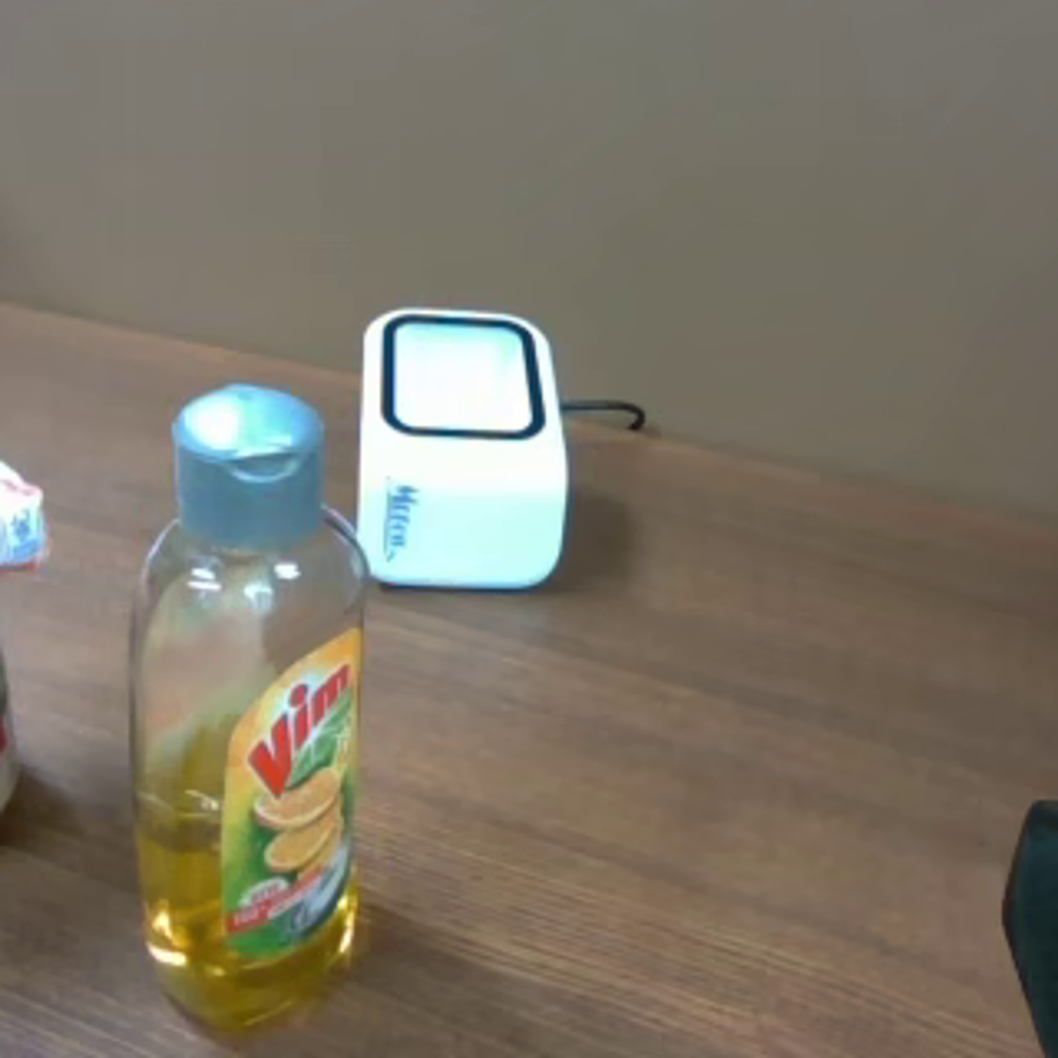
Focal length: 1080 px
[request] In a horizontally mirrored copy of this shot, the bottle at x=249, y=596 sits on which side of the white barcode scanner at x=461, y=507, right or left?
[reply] right
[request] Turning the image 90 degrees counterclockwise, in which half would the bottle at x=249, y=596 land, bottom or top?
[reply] bottom
